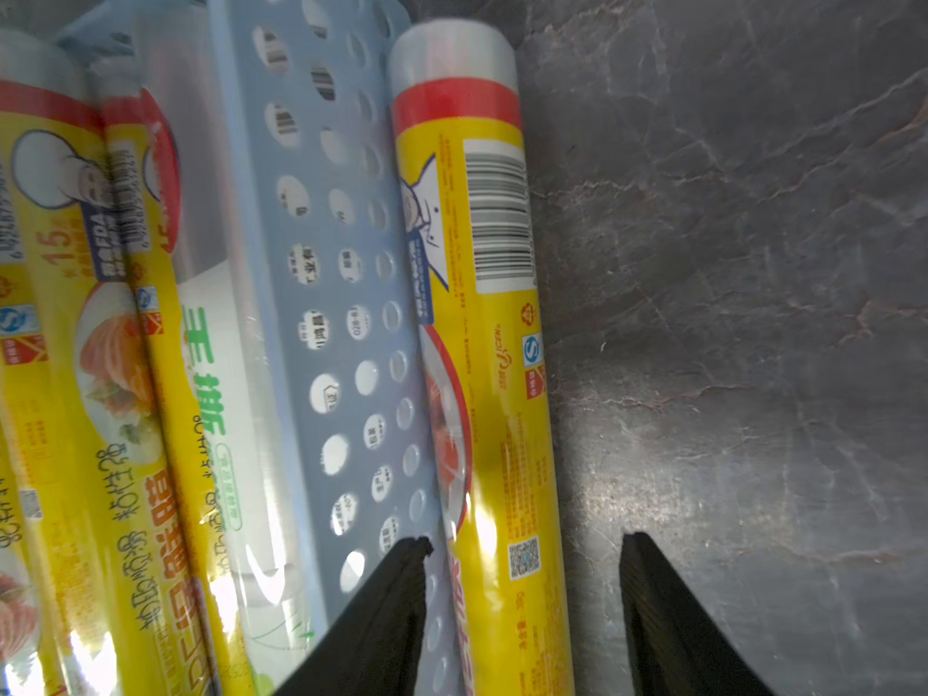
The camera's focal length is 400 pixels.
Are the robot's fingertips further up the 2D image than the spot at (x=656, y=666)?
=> yes
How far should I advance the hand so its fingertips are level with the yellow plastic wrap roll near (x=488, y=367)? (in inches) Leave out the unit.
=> 1.5
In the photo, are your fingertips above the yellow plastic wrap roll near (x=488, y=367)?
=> no
